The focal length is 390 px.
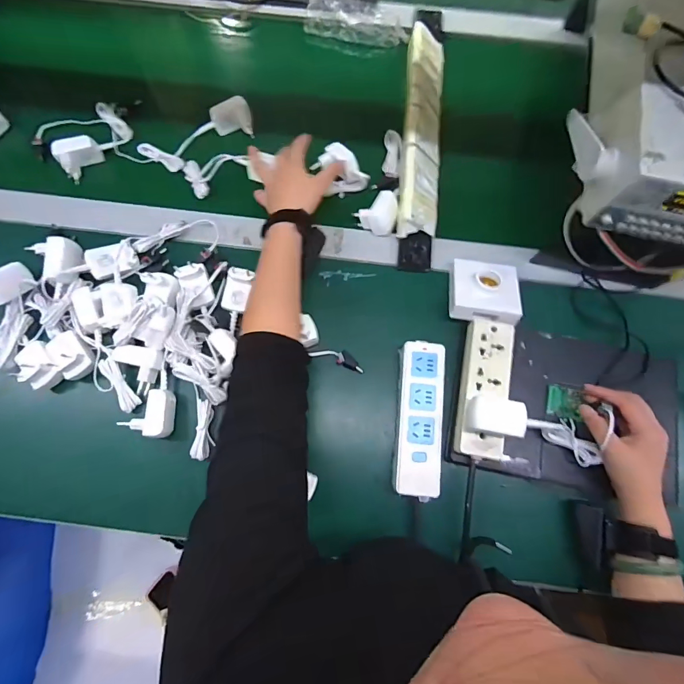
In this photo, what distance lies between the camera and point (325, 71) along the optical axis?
73.3 cm

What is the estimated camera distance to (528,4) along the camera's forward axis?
692 mm

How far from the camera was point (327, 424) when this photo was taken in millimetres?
523

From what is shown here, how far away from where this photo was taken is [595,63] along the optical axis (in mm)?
523

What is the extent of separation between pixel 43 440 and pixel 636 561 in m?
0.768

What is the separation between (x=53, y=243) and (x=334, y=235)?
1.245 ft

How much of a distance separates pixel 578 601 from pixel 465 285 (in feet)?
1.330

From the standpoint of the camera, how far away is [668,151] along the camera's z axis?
1.240 feet

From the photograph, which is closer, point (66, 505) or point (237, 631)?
point (237, 631)

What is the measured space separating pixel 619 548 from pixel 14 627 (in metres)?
1.025

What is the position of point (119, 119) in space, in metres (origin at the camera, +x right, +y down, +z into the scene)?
(-0.356, -0.356, 0.625)

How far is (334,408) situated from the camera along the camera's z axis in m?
0.529

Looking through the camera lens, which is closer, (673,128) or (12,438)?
(673,128)

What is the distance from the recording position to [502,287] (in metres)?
0.519

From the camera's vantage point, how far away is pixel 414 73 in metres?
0.593

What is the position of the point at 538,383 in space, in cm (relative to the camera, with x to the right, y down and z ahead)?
(25.6, 5.4, 50.8)

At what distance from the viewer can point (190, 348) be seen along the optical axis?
0.506m

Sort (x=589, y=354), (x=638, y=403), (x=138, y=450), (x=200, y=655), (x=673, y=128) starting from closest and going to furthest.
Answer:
(x=200, y=655), (x=673, y=128), (x=638, y=403), (x=589, y=354), (x=138, y=450)

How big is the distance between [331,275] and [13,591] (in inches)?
32.85

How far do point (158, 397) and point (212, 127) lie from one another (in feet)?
1.398

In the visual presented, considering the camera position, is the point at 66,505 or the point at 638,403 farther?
the point at 66,505

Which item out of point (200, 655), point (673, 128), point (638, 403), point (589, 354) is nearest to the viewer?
point (200, 655)

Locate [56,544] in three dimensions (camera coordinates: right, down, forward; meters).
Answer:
(-0.585, 0.416, 0.799)
